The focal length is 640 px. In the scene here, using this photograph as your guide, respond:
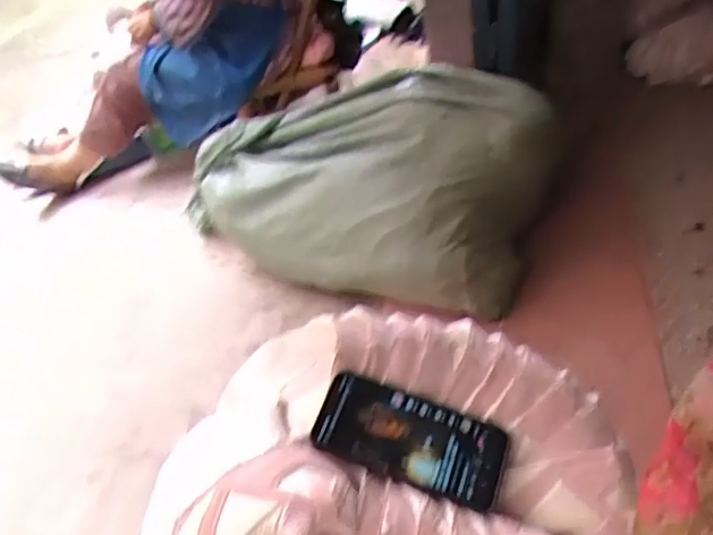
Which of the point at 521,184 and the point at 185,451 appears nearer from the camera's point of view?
the point at 185,451

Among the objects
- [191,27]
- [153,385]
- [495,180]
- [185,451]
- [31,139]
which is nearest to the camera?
[185,451]

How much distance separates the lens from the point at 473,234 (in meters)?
1.182

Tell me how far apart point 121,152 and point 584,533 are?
68.51 inches

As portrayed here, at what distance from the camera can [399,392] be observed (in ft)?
1.883

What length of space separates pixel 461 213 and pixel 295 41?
0.770 meters

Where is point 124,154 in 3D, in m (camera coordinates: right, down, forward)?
(-0.681, -0.332, 1.942)

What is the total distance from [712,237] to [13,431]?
145.6cm

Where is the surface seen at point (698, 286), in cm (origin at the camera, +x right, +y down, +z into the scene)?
(65.2, 3.6, 117.8)

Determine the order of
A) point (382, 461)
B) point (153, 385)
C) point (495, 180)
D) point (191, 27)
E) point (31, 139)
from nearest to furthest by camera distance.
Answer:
1. point (382, 461)
2. point (495, 180)
3. point (153, 385)
4. point (191, 27)
5. point (31, 139)

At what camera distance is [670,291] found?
117.8 cm

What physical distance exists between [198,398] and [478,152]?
73.6 cm

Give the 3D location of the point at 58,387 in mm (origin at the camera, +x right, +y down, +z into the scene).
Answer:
(-568, 229, 1271)

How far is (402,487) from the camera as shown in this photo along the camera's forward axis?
20.82 inches

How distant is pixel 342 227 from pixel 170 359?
45.3cm

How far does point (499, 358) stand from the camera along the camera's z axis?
2.065 feet

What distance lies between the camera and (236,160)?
4.507 feet

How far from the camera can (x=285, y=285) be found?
4.598 feet

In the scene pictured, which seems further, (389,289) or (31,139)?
(31,139)

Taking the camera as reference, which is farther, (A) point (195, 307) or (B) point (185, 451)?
(A) point (195, 307)

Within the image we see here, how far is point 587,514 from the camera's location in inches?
21.52

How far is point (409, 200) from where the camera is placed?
1168 millimetres

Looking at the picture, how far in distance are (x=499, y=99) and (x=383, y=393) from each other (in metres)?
0.818
